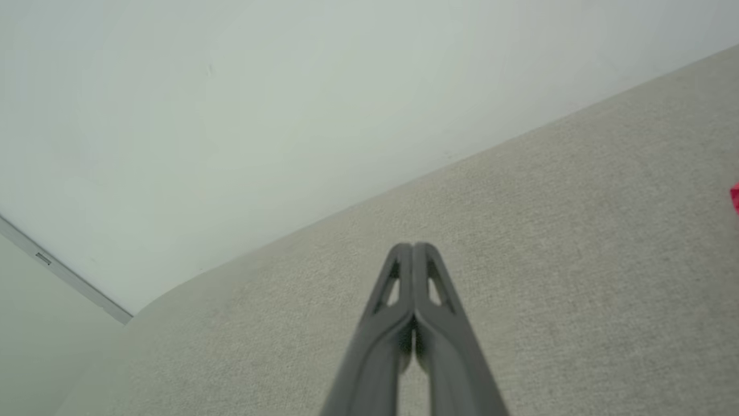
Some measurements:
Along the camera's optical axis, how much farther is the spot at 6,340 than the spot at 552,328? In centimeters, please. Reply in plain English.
The camera's distance to the spot at 6,340 is greater than its distance to the spot at 552,328 by 70.4 cm.

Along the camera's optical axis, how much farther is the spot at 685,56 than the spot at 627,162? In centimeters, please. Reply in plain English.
The camera's distance to the spot at 685,56 is greater than its distance to the spot at 627,162 by 20.6 cm.

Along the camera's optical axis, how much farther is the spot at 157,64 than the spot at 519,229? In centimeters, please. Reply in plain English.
The camera's distance to the spot at 157,64 is greater than its distance to the spot at 519,229 by 38.1 cm.

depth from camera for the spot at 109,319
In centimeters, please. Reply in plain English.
From the lens, the spot at 109,319 is about 110.8 cm away.

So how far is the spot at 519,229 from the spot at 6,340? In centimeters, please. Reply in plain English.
The estimated distance from the spot at 6,340 to the spot at 519,229 is 116.7 cm.

